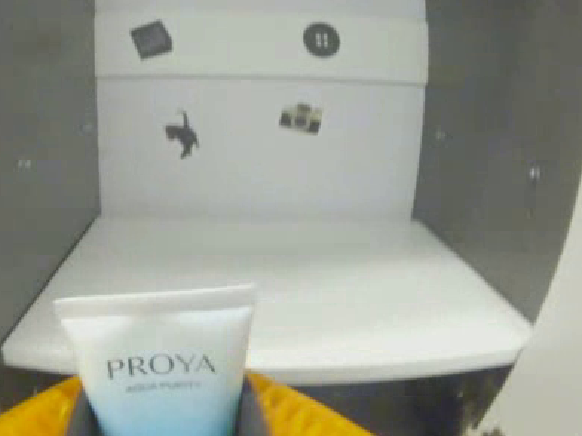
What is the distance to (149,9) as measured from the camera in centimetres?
44.6

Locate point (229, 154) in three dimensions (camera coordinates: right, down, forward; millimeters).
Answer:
(-65, -77, 514)

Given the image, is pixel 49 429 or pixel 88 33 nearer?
pixel 49 429

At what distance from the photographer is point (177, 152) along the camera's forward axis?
0.503 metres

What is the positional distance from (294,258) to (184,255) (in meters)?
0.094

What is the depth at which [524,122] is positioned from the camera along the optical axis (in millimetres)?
338

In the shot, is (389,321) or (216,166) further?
(216,166)

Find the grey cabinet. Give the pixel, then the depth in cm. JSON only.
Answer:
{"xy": [17, 85], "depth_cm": 25.3}

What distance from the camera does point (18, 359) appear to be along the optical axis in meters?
0.233

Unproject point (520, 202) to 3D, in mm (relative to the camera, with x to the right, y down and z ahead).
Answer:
(180, -11, 349)

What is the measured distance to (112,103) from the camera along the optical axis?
471mm

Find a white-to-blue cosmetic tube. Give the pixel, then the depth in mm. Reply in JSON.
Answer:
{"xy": [164, 410], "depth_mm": 120}

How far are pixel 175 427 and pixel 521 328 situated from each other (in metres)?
0.278

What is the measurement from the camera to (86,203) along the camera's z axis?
17.50 inches

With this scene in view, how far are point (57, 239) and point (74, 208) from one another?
6.5 centimetres

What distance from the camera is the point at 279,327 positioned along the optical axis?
11.81 inches

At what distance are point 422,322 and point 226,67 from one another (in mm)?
345

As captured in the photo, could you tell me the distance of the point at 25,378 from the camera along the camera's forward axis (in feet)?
0.846

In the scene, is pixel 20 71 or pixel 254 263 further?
pixel 254 263
